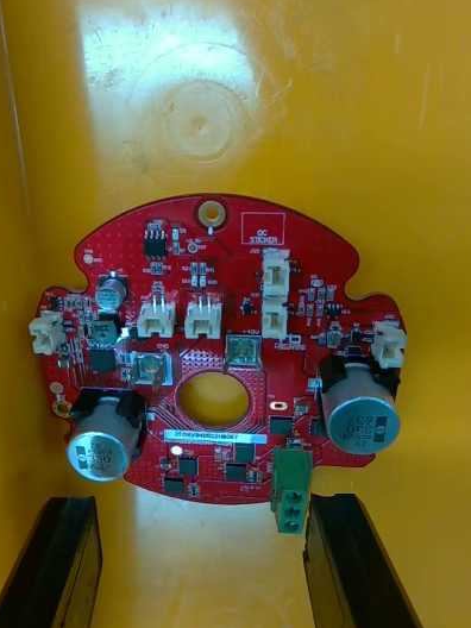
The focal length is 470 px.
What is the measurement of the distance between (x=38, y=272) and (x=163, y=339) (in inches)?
1.56

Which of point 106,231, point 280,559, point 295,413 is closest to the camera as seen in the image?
point 106,231

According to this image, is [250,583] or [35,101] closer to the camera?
[35,101]

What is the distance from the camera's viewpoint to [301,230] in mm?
103

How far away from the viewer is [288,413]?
125 millimetres

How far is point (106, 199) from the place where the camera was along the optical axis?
11.7cm

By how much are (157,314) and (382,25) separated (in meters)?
0.083

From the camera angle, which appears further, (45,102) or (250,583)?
(250,583)

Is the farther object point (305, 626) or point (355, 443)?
point (305, 626)

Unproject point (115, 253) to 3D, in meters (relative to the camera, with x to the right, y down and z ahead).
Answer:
(-0.028, -0.014, 0.107)

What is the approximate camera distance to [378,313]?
11.2 cm

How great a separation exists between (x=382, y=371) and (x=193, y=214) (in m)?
0.056

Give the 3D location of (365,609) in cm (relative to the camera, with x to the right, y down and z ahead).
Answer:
(2.0, 4.6, 7.7)

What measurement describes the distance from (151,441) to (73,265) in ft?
0.175

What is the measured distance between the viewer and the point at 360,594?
7.9 centimetres

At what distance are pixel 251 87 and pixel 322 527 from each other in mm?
97

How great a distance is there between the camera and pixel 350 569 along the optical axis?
84mm

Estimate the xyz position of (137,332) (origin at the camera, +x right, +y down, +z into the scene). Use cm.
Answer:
(-2.4, 0.4, 11.3)

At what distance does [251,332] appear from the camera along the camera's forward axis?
0.114 m

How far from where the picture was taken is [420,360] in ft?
0.415

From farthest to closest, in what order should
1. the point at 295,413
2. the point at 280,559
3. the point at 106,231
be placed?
the point at 280,559
the point at 295,413
the point at 106,231

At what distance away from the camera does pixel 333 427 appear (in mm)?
106

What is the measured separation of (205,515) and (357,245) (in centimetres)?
9.2
